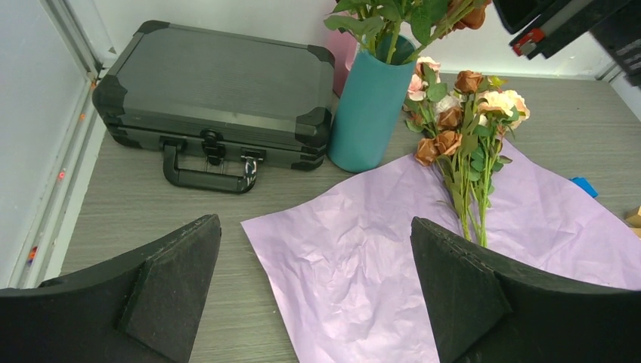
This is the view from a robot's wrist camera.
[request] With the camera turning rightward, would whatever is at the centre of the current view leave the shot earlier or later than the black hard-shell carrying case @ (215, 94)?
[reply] later
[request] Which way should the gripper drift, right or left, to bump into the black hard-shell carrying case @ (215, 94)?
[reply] left
